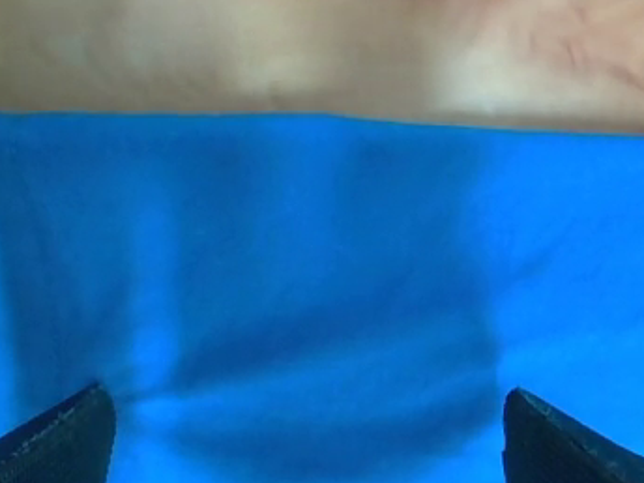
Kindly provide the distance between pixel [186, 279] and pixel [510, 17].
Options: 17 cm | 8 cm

8 cm

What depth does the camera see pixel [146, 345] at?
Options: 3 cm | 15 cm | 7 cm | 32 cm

15 cm

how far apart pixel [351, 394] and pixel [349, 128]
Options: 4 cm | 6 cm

6 cm

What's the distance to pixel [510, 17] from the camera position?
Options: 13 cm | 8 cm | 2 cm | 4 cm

13 cm

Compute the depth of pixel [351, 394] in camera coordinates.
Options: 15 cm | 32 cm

15 cm

